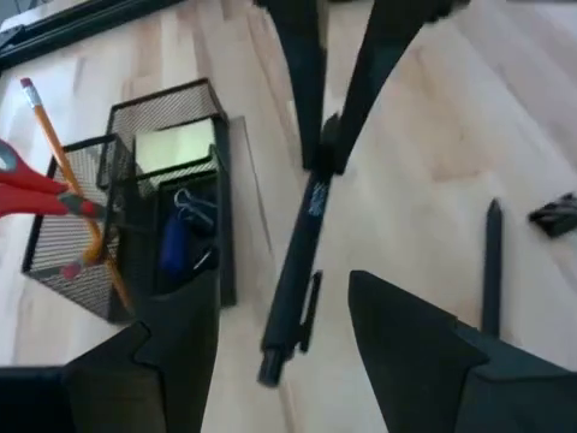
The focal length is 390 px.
the red scissors located at column 15, row 191 left-right relation to gripper:
left
the orange pencil located at column 114, row 274 left-right relation to gripper:
left
approach-axis distance from the jaw tips to the red scissors located at column 15, row 191:
127 mm
fingertip plane to the orange pencil located at column 114, row 274:
160 mm
